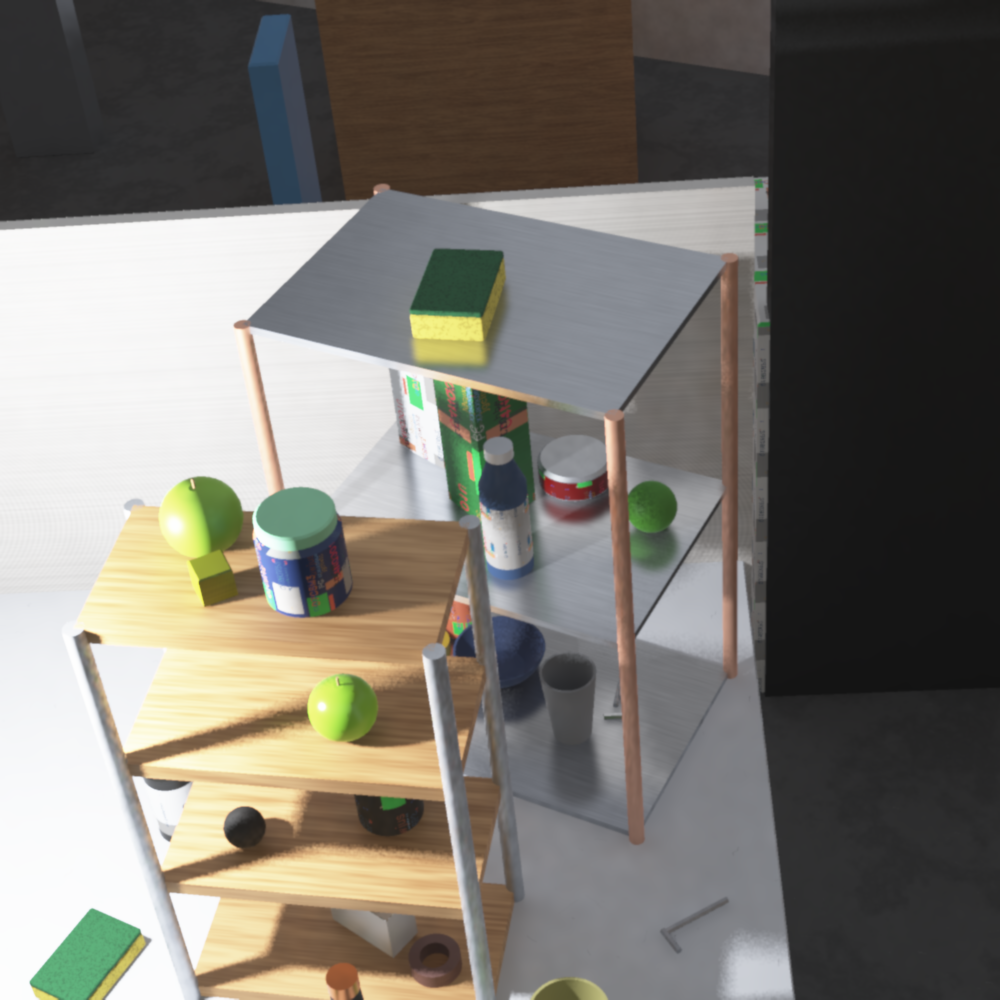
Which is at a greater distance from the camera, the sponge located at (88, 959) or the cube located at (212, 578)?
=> sponge
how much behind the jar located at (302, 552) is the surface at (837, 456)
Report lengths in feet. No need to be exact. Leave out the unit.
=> 4
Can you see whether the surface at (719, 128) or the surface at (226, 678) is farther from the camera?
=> surface at (719, 128)
